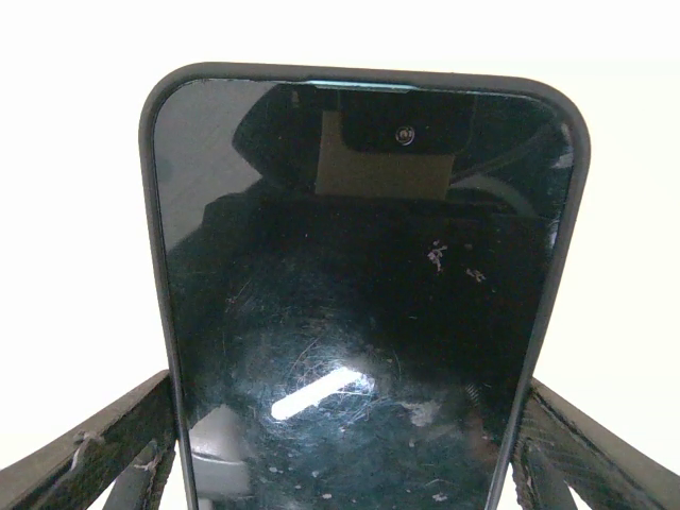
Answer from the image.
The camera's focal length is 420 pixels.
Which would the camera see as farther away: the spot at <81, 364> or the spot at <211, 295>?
The spot at <81, 364>

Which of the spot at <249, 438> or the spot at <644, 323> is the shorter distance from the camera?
The spot at <249, 438>

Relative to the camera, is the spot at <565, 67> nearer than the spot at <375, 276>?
No

